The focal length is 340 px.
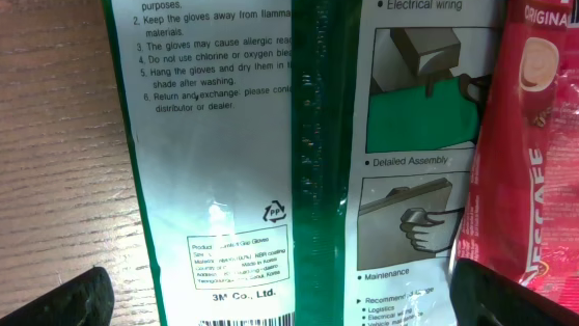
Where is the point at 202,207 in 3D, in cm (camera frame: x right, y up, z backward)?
(-2.8, -1.4, -10.9)

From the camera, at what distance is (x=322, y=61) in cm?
9.9

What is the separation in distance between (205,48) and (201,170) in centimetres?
3.7

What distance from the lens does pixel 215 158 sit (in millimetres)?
104

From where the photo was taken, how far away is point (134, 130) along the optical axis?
10.1cm

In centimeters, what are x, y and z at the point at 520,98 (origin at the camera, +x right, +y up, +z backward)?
(7.3, 2.0, -10.9)

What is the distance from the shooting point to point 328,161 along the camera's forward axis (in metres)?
0.11

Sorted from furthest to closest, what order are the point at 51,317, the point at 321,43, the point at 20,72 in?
the point at 20,72 > the point at 321,43 > the point at 51,317

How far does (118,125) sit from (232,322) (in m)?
0.09

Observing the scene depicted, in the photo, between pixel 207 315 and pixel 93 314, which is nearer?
pixel 93 314

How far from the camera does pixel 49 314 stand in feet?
0.22

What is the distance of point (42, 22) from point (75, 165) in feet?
0.18

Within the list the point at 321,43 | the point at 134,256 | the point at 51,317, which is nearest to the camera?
the point at 51,317

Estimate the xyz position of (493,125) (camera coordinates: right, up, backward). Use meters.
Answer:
(0.065, 0.012, -0.111)

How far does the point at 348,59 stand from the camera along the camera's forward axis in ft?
0.33

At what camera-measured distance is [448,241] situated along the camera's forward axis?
0.430ft

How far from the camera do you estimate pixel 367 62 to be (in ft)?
0.33

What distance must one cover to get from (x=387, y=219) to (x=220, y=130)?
68 mm

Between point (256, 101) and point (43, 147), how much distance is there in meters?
0.09

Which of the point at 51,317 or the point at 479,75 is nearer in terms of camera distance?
the point at 51,317

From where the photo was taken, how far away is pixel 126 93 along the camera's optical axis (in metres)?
0.10

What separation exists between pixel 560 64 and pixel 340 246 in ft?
0.31

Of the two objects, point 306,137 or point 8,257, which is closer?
point 306,137
